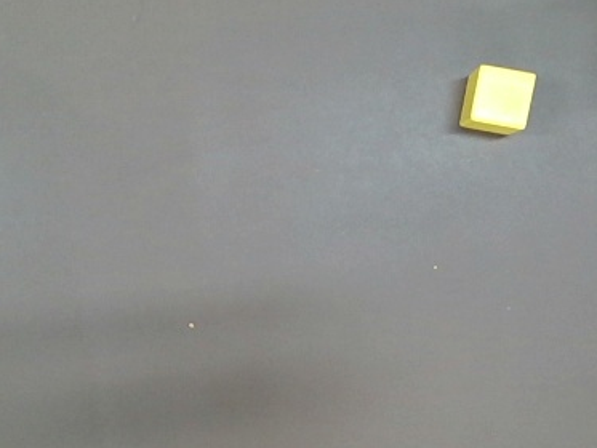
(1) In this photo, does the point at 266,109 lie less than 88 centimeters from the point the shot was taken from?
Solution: yep
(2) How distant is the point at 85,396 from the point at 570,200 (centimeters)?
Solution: 51.3
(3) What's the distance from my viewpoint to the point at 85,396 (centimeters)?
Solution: 61.7
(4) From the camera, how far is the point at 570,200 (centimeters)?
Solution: 58.4
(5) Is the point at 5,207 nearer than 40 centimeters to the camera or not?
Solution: nope
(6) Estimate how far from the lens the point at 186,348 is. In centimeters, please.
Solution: 60.9
